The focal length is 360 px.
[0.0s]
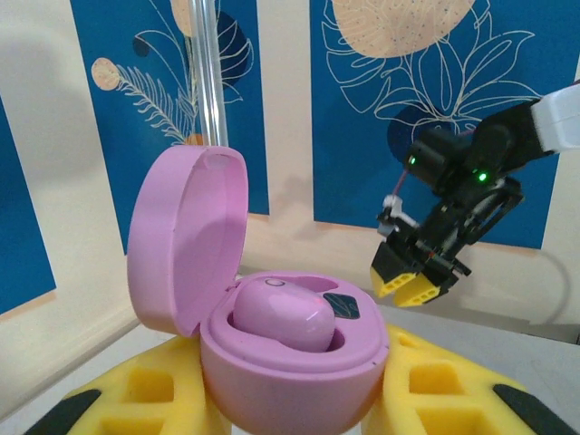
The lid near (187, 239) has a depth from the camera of 8.2 cm.
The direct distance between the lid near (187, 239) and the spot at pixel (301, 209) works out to 70.8 cm.
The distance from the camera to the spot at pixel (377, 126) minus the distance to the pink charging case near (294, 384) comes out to 60.2 cm.
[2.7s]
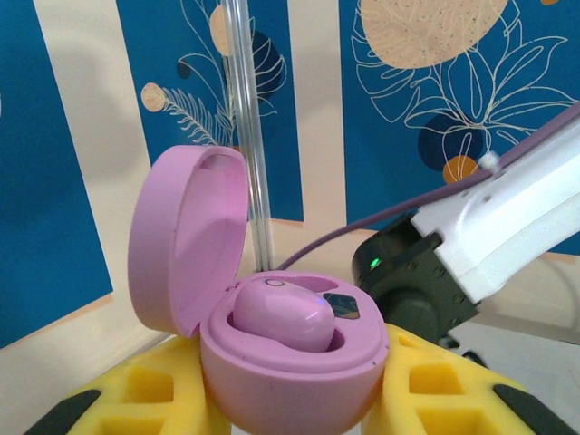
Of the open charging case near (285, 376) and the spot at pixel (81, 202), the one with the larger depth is the spot at pixel (81, 202).
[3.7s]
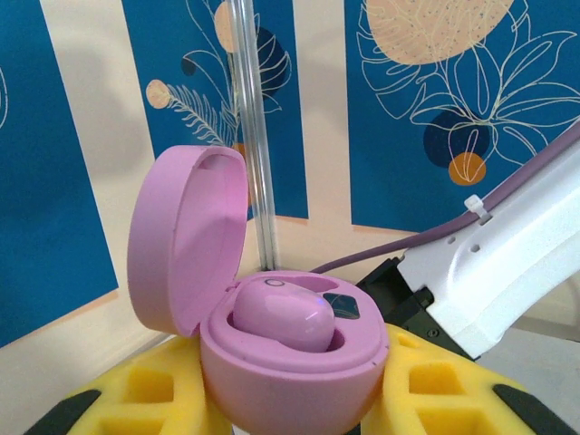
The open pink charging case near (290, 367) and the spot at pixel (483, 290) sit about 16.8 cm from each other.
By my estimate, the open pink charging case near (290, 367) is 5.8 cm from the camera.
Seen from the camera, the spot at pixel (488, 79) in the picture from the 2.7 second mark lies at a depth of 58.0 cm.
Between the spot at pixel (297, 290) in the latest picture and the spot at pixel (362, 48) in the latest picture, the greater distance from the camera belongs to the spot at pixel (362, 48) in the latest picture.
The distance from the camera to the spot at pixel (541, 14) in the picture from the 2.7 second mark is 52.2 cm.
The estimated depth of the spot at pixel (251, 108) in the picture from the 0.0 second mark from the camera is 76.7 cm.
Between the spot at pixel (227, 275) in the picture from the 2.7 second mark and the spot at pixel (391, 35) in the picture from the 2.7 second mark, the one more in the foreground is the spot at pixel (227, 275) in the picture from the 2.7 second mark.
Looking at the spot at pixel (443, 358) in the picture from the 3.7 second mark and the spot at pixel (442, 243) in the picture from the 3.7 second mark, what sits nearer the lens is the spot at pixel (443, 358) in the picture from the 3.7 second mark.
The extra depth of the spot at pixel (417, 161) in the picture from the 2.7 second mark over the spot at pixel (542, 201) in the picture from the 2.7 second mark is 47.7 cm.
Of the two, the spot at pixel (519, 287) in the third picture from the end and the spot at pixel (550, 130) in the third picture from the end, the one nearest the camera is the spot at pixel (550, 130) in the third picture from the end.
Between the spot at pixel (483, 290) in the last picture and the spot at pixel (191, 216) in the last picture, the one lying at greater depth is the spot at pixel (483, 290) in the last picture.
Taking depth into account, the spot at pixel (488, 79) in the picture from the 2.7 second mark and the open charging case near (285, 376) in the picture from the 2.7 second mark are 66.5 cm apart.
